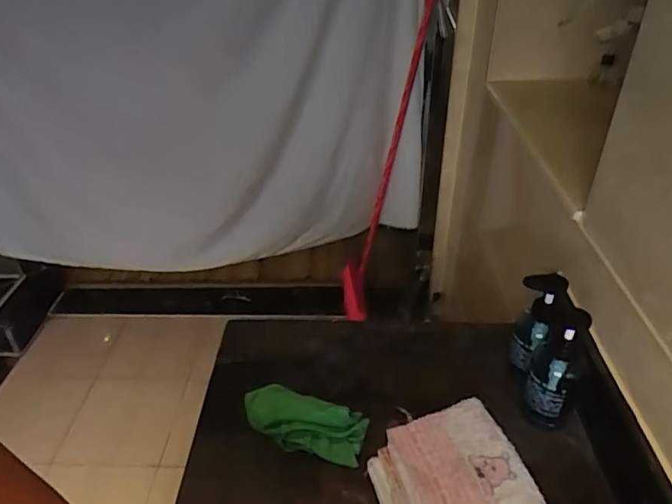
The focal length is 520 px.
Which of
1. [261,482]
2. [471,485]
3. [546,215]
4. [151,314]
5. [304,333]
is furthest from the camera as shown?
[151,314]

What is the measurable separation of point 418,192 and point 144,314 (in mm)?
1038

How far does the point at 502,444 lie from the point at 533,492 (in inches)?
2.06

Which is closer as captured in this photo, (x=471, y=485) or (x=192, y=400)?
(x=471, y=485)

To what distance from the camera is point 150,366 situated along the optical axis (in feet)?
5.502

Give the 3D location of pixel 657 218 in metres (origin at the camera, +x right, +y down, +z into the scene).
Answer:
(0.345, -0.036, 0.568)

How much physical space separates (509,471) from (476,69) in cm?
101.9

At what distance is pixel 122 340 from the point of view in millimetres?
1795

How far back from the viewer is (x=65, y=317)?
73.91 inches

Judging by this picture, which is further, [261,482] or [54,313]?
[54,313]

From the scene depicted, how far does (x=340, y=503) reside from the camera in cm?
59.1

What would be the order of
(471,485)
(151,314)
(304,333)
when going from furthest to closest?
(151,314), (304,333), (471,485)

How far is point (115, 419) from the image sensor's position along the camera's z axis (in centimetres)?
149.9

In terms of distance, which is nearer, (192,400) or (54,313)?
(192,400)

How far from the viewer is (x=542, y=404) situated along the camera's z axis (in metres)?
0.647

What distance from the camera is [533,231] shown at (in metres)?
1.568

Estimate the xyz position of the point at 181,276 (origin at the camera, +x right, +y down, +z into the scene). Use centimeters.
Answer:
(-50.6, 8.1, 168.4)

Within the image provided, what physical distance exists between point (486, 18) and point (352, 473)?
967 mm

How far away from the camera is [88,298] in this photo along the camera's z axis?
1893mm

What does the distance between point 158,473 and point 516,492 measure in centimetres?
113.5

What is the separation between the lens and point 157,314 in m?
1.801

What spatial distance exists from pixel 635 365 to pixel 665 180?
0.736 ft

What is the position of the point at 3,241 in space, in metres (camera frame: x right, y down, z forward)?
(-1.091, -0.034, 1.674)
